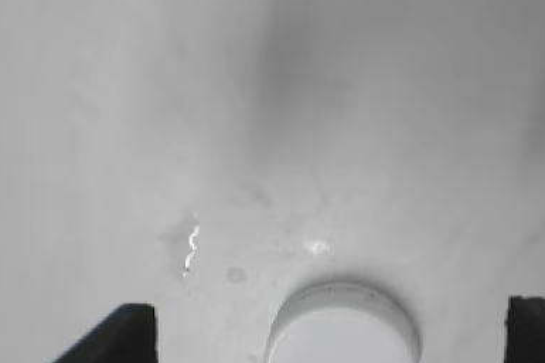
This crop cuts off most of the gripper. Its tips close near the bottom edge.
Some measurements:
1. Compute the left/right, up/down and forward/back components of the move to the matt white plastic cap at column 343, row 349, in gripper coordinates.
0.004 metres right, 0.032 metres down and 0.045 metres forward
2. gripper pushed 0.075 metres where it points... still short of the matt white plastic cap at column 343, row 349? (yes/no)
no
